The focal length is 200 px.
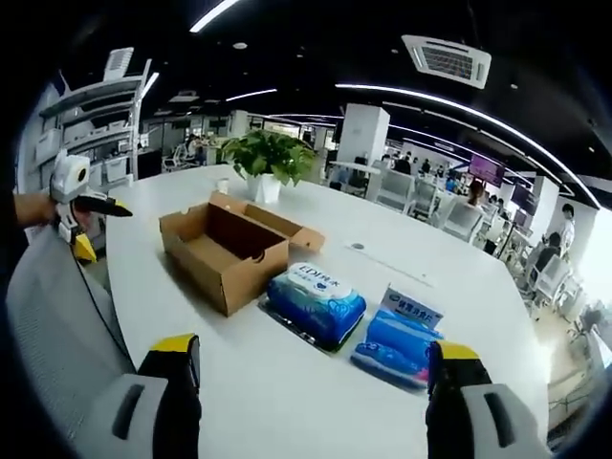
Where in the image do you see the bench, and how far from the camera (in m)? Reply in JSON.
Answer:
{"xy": [287, 402], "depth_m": 0.194}

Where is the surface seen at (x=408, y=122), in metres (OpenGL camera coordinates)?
(2.962, 3.936, -4.988)

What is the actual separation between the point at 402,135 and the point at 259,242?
269.01 inches

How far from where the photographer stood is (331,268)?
0.471 m

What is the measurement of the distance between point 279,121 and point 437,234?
21.268 feet

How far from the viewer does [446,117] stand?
3455 millimetres

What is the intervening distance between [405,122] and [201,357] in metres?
7.020

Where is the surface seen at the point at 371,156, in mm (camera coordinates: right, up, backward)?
(1618, 2607, -5202)

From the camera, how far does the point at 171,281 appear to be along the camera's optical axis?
0.329m

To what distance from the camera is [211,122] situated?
17.129ft

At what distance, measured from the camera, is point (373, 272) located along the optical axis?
484 millimetres

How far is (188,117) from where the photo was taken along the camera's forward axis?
4567 millimetres

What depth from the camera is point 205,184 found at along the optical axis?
984 mm

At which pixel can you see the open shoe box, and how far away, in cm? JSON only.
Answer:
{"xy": [228, 251], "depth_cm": 45.7}

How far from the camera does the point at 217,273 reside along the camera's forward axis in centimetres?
25.6

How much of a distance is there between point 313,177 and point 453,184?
4.020 metres

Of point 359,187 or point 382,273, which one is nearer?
point 382,273

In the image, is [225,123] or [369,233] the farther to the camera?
[225,123]

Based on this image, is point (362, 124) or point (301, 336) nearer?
point (301, 336)
